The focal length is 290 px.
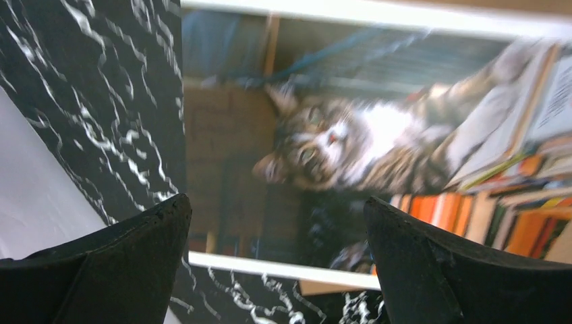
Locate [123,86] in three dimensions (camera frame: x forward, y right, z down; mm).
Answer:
(279, -152, -75)

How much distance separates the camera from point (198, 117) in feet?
0.934

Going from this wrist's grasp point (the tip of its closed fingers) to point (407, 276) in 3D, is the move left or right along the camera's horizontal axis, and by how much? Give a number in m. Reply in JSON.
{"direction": "right", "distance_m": 0.046}

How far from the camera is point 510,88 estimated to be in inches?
9.84

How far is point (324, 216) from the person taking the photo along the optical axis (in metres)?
0.316

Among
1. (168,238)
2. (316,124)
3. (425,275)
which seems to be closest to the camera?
(425,275)

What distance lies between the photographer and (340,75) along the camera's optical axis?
0.847 feet

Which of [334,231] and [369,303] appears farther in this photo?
[369,303]

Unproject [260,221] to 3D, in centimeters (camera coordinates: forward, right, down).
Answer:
(32.7, -2.2, 6.3)

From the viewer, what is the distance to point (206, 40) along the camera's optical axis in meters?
0.256

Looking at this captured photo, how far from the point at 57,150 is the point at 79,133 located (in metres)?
0.037

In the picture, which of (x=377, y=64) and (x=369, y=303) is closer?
(x=377, y=64)

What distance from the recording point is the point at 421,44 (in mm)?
242

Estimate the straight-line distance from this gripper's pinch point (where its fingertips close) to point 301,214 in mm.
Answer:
174

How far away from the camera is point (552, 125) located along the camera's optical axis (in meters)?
0.259

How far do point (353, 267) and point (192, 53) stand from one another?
286 mm

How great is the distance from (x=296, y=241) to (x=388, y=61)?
20.9 cm

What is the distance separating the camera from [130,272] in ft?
0.300

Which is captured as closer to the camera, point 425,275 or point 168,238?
point 425,275

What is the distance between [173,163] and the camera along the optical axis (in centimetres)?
30.7

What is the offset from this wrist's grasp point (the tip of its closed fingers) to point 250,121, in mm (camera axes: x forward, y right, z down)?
(132, -27, -59)

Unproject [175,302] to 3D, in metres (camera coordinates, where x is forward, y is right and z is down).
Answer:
(0.392, -0.143, 0.186)

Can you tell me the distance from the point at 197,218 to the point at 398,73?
25.6cm

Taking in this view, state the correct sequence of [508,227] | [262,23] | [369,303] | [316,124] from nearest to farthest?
[262,23] < [316,124] < [508,227] < [369,303]

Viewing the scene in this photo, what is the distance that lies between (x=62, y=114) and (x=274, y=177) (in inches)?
8.94

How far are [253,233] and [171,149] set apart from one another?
5.08 inches

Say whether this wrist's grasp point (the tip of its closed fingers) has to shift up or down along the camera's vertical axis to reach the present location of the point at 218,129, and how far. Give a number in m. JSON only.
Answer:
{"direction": "up", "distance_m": 0.053}
